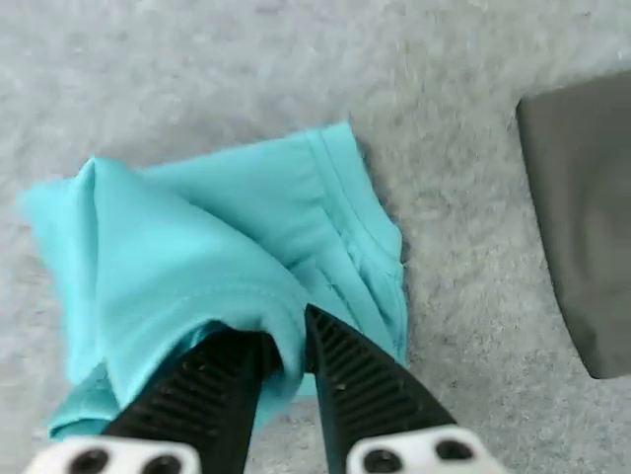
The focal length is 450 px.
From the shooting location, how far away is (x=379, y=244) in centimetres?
21.3

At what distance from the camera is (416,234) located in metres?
0.237

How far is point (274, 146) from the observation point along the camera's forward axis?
8.11 inches

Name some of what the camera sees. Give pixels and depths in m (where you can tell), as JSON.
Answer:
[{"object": "dark shirt", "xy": [582, 197], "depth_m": 0.232}, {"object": "teal shirt", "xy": [247, 238]}]

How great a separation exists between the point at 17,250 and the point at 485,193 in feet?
0.791

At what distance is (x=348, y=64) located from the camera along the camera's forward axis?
23.4cm

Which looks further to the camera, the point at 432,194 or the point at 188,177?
the point at 432,194

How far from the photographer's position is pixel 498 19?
0.788ft

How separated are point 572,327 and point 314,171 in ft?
0.521

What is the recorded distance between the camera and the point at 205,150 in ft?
0.753

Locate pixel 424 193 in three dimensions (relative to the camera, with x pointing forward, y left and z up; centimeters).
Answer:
(23.7, -6.3, 2.1)

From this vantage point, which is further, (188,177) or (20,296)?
(20,296)

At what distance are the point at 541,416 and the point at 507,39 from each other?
0.203 m

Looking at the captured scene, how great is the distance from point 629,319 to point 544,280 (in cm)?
4.3

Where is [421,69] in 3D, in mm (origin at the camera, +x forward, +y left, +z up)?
(237, -61, 86)

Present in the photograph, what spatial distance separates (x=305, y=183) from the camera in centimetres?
20.9

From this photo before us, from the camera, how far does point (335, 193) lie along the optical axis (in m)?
0.212

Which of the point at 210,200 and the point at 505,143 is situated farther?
the point at 505,143
